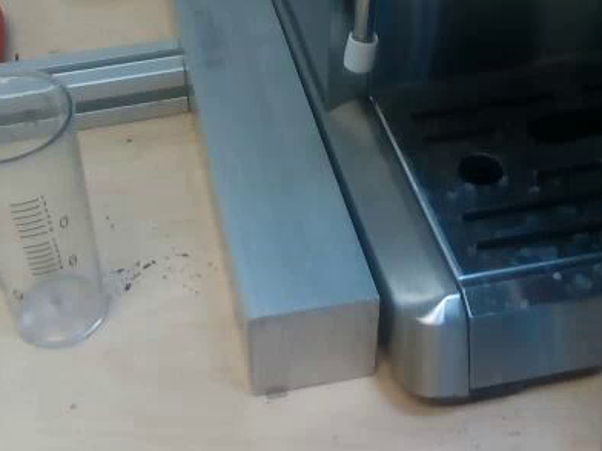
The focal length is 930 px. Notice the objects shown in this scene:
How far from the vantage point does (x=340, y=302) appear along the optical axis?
0.346 metres

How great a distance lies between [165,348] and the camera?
1.273 ft

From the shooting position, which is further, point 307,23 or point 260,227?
point 307,23

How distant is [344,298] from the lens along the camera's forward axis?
0.347 m

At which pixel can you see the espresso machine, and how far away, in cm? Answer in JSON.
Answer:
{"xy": [509, 57], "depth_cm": 42.3}

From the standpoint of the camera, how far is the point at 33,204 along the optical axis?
0.322 m

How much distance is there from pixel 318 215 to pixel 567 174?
0.101 m

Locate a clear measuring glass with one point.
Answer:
(25,210)

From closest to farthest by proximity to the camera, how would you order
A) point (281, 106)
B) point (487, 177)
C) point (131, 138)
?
1. point (487, 177)
2. point (281, 106)
3. point (131, 138)

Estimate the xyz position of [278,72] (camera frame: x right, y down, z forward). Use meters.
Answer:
(-0.011, -0.072, 0.440)

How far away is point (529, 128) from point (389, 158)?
0.203ft

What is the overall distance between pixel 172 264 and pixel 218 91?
0.084 m

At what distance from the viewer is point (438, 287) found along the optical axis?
1.125 ft

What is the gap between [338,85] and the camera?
412 mm

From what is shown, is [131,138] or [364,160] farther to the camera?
[131,138]

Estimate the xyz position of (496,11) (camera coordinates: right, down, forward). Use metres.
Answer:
(0.083, -0.091, 0.404)

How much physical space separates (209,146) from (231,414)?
0.386 ft

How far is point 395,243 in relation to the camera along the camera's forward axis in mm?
361

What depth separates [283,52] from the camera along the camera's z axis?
45.1cm

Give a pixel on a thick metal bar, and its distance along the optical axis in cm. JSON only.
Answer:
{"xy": [263, 180], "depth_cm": 39.1}
